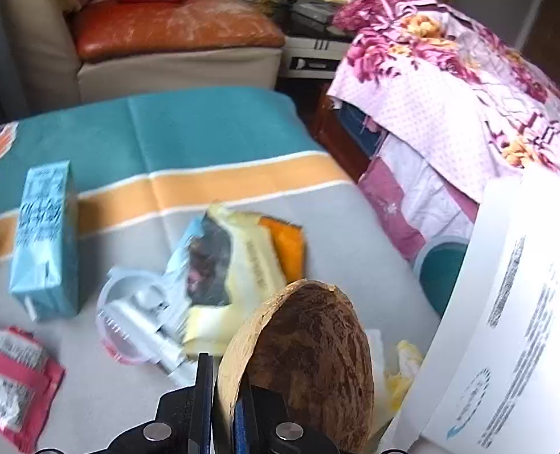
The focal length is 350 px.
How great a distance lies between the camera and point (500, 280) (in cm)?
10.8

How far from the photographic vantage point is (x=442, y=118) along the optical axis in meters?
0.550

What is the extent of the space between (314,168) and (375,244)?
10.9cm

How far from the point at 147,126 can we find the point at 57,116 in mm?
121

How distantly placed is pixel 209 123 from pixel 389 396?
0.338 metres

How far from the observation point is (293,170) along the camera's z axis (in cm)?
36.7

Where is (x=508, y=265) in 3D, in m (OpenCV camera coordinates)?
(0.084, 0.010, 0.107)

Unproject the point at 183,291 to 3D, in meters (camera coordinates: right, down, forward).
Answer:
(-0.054, 0.036, 0.190)

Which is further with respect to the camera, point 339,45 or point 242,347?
point 339,45

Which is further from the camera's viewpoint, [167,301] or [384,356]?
[384,356]

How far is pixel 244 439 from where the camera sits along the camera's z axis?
0.072 m

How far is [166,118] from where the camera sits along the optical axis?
384 millimetres

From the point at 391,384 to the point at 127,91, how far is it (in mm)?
995

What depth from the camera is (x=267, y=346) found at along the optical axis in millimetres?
148

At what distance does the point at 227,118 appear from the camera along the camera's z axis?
408 mm

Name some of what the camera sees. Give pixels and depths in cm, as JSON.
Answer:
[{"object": "snack bag", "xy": [228, 260], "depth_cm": 21.4}, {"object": "carton", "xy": [44, 243], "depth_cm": 19.2}, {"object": "bench", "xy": [126, 225], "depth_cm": 27.2}]

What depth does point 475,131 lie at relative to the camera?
49.9cm

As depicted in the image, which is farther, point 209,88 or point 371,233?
point 209,88
